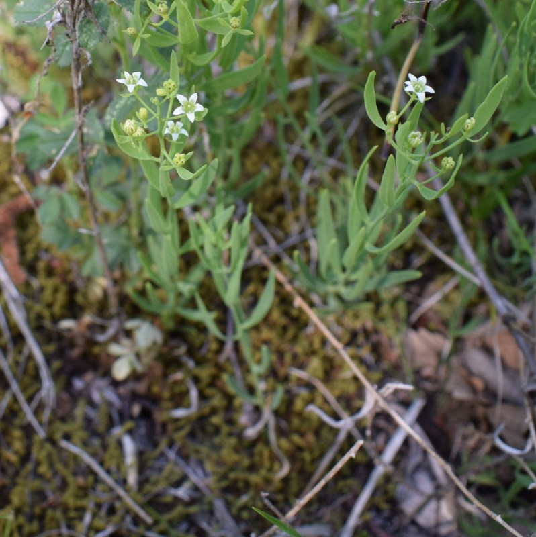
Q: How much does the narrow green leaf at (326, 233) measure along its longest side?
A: 3.6 centimetres
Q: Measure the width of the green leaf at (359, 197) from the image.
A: 0.5 centimetres
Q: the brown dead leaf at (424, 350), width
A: 2.5 centimetres
